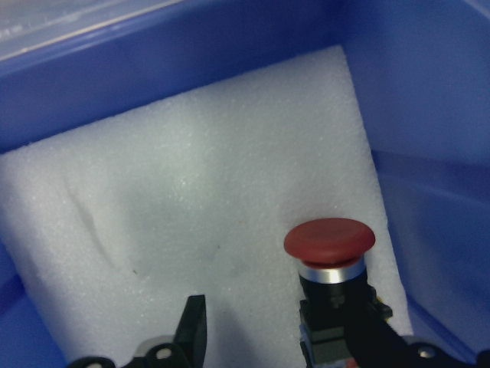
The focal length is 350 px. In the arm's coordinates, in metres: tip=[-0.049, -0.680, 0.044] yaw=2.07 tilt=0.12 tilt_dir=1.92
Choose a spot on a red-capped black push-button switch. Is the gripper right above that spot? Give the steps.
Red-capped black push-button switch: at (331, 277)
Spot straight below the gripper: (268, 297)
Error right in the picture ~ 0.020 m
Error up in the picture ~ 0.021 m
Picture right, in the arm's axes = (cos(yaw), sin(yaw)) = (cos(2.07), sin(2.07)) = (-0.479, 0.878)
Picture up, in the arm's axes = (-sin(yaw), cos(yaw)) = (-0.878, -0.479)
Move = error right * picture right + error up * picture up = 0.020 * (-0.479, 0.878) + 0.021 * (-0.878, -0.479) = (-0.028, 0.008) m
Target = tip + move = (-0.049, -0.680) + (-0.028, 0.008) = (-0.077, -0.672) m
Distance to move = sqrt((-0.028)**2 + 0.008**2) = 0.029 m
Lined up (within 0.02 m)? 0.029 >= 0.02, so no
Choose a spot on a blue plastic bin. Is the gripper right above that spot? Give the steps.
Blue plastic bin: at (429, 92)
Spot straight below the gripper: (268, 297)
Error right in the picture ~ 0.043 m
Error up in the picture ~ 0.092 m
Picture right, in the arm's axes = (cos(yaw), sin(yaw)) = (cos(2.07), sin(2.07)) = (-0.479, 0.878)
Picture up, in the arm's axes = (-sin(yaw), cos(yaw)) = (-0.878, -0.479)
Move = error right * picture right + error up * picture up = 0.043 * (-0.479, 0.878) + 0.092 * (-0.878, -0.479) = (-0.101, -0.006) m
Target = tip + move = (-0.049, -0.680) + (-0.101, -0.006) = (-0.150, -0.686) m
Distance to move = sqrt((-0.101)**2 + (-0.006)**2) = 0.101 m
Lined up (within 0.02 m)? 0.101 >= 0.02, so no
